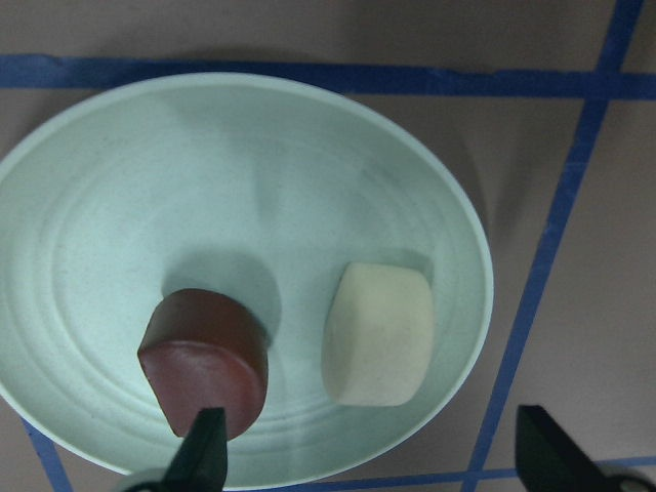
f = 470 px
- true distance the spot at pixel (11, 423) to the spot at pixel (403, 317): 0.20 m
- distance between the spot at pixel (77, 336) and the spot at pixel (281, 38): 0.15 m
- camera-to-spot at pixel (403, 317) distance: 0.18 m
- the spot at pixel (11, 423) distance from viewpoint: 0.23 m
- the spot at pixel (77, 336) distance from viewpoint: 0.20 m
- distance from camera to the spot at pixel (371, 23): 0.15 m
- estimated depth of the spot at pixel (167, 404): 0.18 m
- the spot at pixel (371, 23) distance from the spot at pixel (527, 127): 0.07 m
